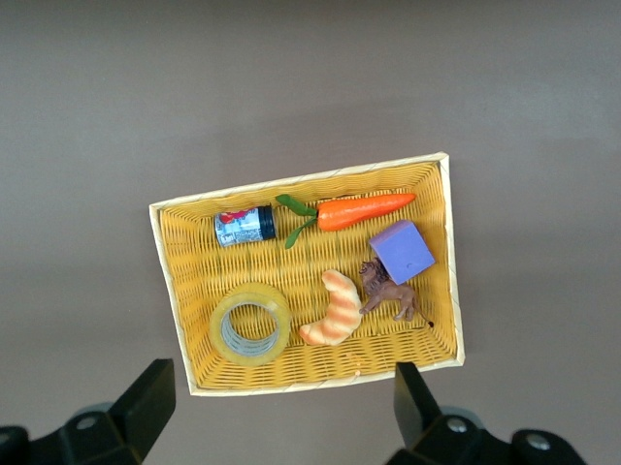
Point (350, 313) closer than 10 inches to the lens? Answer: No
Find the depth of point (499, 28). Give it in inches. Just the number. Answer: 20.0
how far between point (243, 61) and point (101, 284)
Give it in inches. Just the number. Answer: 15.3
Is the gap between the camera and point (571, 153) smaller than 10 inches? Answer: No
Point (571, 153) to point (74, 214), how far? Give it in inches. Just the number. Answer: 28.7
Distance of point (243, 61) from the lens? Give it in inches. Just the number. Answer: 20.3
